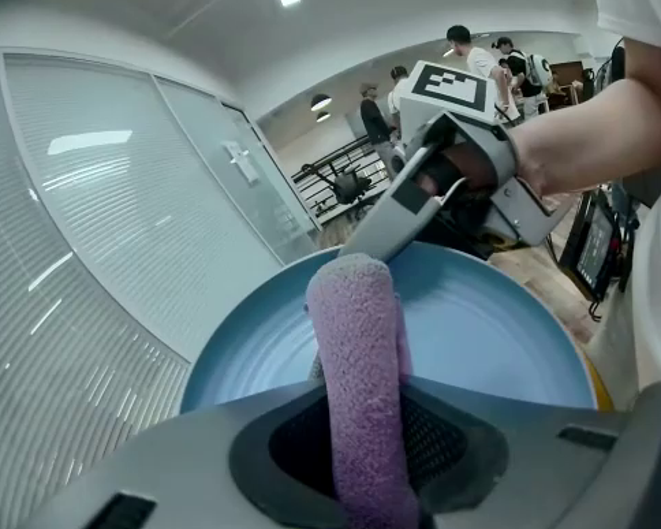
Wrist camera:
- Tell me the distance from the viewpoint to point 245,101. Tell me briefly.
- It's 269.9 centimetres away.
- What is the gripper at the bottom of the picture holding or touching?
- a fuzzy purple cloth
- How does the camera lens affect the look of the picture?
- wide-angle, with curved distortion
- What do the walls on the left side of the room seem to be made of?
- They seem to be made of glass panels, with blinds showing through them.
